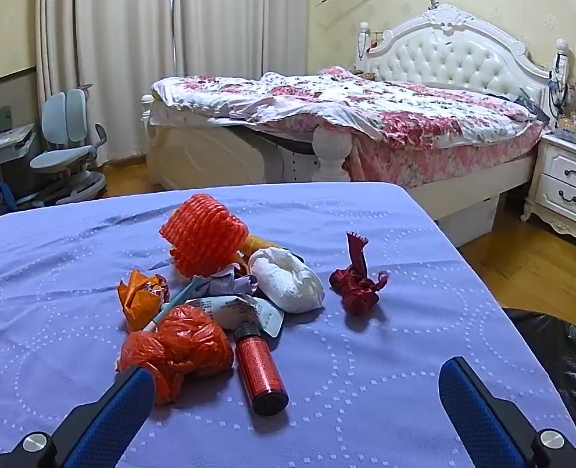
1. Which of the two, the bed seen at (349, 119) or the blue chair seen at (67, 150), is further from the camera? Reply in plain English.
The more distant is the blue chair.
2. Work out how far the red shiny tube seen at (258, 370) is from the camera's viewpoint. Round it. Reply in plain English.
Looks like 21cm.
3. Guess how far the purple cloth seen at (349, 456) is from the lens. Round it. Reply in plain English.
Approximately 17cm.
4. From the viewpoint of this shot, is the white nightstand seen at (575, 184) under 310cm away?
yes
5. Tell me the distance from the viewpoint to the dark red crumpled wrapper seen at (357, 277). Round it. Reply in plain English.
I'd estimate 30cm.
